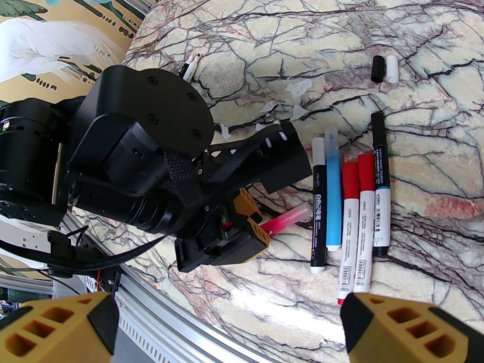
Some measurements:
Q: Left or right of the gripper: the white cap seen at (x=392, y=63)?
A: Right
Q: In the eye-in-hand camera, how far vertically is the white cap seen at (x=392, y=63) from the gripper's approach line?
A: Up by 67 mm
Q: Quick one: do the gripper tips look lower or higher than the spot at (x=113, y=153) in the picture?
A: Lower
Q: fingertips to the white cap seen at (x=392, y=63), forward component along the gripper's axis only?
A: Around 215 mm
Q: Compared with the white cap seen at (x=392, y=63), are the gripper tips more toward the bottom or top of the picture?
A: Bottom
